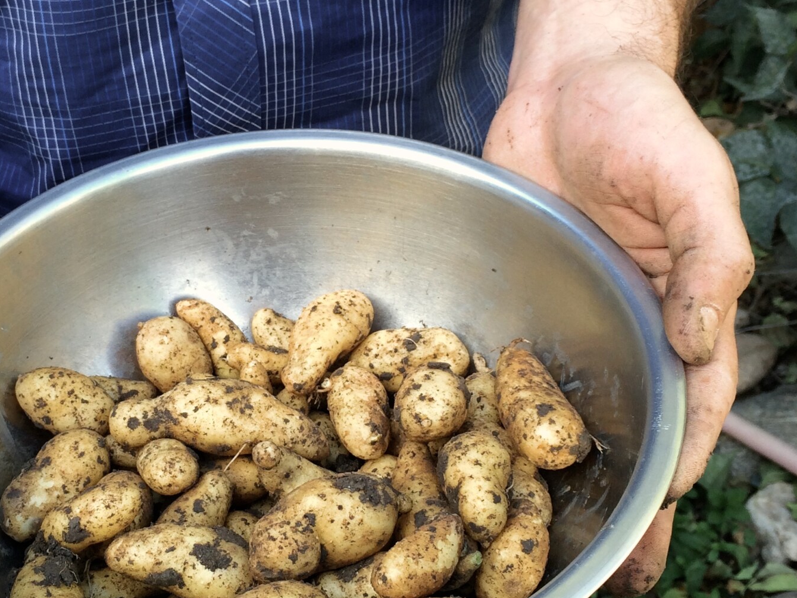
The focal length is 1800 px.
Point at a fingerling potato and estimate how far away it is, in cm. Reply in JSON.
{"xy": [184, 563], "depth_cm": 65.2}
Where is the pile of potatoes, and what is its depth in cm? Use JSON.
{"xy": [287, 495], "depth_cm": 68.6}
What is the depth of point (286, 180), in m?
0.72
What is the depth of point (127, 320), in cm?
74.3
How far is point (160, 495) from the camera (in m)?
0.70
